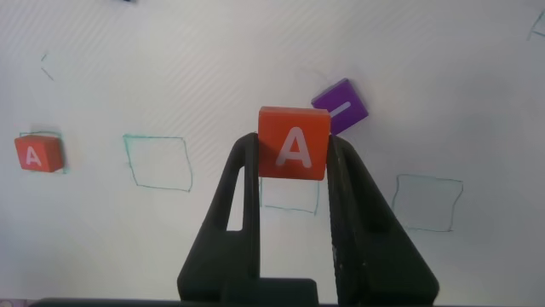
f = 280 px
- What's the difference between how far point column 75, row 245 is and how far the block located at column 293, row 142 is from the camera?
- 7.0 inches
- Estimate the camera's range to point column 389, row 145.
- 8.4 inches
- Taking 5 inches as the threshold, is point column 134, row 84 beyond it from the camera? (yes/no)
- yes
